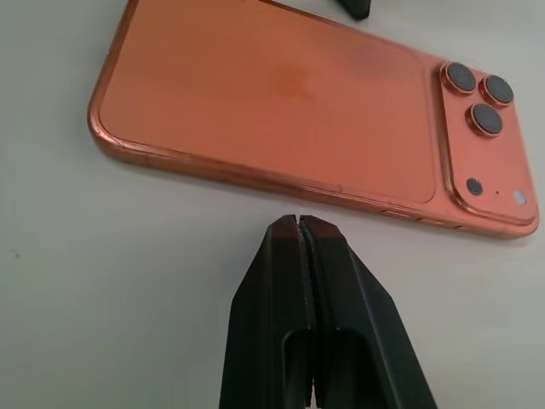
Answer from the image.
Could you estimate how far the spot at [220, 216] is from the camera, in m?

That's 0.098m.

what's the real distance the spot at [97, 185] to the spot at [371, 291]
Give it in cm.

Roughly 7.7cm in a straight line.

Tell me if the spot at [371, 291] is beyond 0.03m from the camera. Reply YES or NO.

YES.

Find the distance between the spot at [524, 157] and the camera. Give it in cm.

13.5cm from the camera.

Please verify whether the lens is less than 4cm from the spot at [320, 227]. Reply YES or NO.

NO.

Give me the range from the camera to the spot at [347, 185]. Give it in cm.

10.6cm or so.

